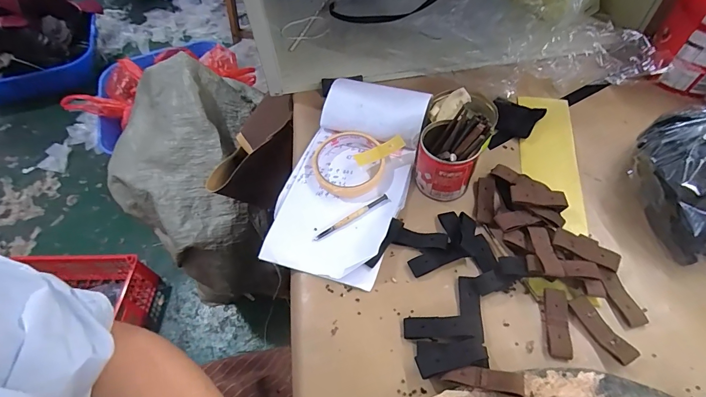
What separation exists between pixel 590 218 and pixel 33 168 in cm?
204.5

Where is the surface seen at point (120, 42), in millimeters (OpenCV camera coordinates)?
(-1474, -991, 2297)

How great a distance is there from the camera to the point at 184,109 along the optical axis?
0.888m

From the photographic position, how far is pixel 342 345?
33.6 cm

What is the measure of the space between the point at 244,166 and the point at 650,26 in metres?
0.672

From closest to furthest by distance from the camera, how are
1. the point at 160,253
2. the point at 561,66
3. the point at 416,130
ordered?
the point at 416,130 → the point at 561,66 → the point at 160,253

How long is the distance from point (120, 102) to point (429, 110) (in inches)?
59.53

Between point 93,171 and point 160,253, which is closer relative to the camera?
point 160,253

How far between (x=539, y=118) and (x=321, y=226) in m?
0.323

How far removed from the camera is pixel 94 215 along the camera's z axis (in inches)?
54.48

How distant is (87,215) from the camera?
1400 millimetres

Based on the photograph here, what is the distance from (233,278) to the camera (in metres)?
0.911

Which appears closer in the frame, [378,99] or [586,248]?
[586,248]

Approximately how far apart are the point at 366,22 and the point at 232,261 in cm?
59.2

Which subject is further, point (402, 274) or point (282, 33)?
point (282, 33)

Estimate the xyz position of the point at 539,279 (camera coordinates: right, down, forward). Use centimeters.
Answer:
(18.5, 8.0, 36.0)

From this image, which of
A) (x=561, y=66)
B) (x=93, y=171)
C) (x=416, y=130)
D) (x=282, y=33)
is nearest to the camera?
(x=416, y=130)

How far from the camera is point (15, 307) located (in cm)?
20.8

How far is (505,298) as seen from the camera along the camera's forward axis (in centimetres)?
35.7

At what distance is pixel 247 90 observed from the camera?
1037 millimetres

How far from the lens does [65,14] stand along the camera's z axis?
2.005 meters

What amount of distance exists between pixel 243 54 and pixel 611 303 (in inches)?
73.77

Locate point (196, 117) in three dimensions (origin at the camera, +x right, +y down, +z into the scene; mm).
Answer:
(-376, -194, 867)
